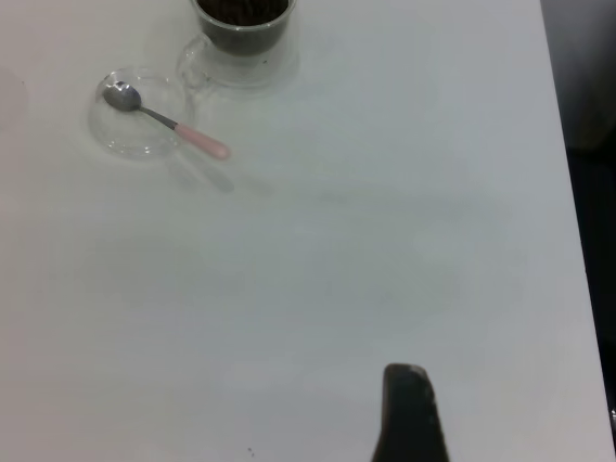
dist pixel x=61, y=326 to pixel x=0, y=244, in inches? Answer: 3.2 inches
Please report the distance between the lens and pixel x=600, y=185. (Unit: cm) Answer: 90.3 centimetres
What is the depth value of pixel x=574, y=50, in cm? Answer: 89.1 centimetres
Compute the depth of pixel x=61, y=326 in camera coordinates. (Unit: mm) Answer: 460 millimetres
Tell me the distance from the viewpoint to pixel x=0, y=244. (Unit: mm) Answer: 485 millimetres
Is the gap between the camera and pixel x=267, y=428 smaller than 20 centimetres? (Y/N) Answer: N
